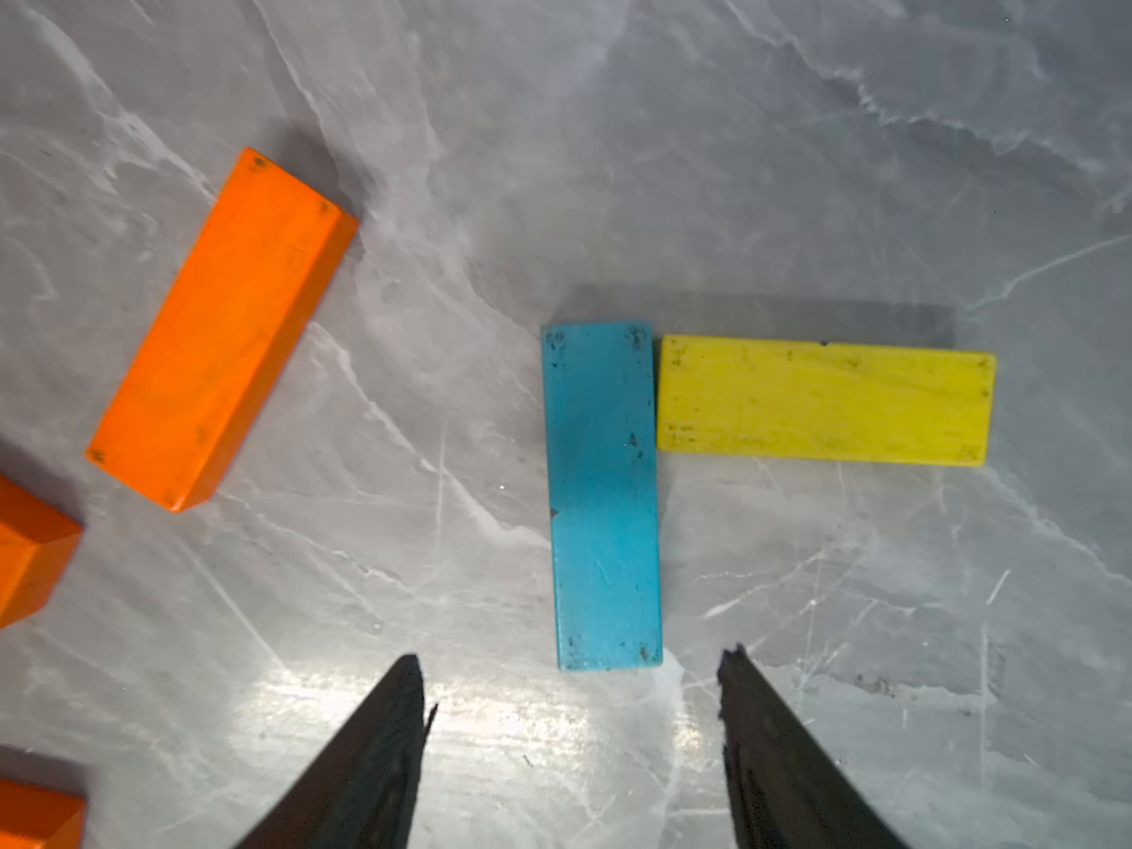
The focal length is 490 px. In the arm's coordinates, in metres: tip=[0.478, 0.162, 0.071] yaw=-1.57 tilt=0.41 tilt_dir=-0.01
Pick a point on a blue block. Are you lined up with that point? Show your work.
Blue block: pixel (604, 498)
Going straight down, the gripper lands at: (576, 593)
Gap right in the image ≈ 0.007 m
Gap up in the image ≈ 0.024 m
Image right, in the arm's axes = (cos(yaw), sin(yaw)) = (cos(-1.57), sin(-1.57)) = (0.001, -1.000)
Image up, in the arm's axes = (-sin(yaw), cos(yaw)) = (1.000, 0.001)
Move = gap right × image right + gap up × image up = 0.007 × (0.001, -1.000) + 0.024 × (1.000, 0.001) = (0.024, -0.007) m
New position = tip + move = (0.478, 0.162) + (0.024, -0.007) = (0.502, 0.155) m
Length of the move = √(0.024² + (-0.007)²) = 0.025 m
Lined up (within 0.02 m)? 0.025 ≥ 0.02, so no
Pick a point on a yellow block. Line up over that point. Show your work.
Yellow block: pixel (824, 399)
Going straight down, the gripper lands at: (576, 593)
Gap right in the image ≈ 0.066 m
Gap up in the image ≈ 0.050 m
Image right, in the arm's axes = (cos(yaw), sin(yaw)) = (cos(-1.57), sin(-1.57)) = (0.001, -1.000)
Image up, in the arm's axes = (-sin(yaw), cos(yaw)) = (1.000, 0.001)
Move = gap right × image right + gap up × image up = 0.066 × (0.001, -1.000) + 0.050 × (1.000, 0.001) = (0.050, -0.066) m
New position = tip + move = (0.478, 0.162) + (0.050, -0.066) = (0.528, 0.096) m
Length of the move = √(0.050² + (-0.066)²) = 0.083 m
Lined up before the move (within 0.02 m)? 0.083 ≥ 0.02, so no
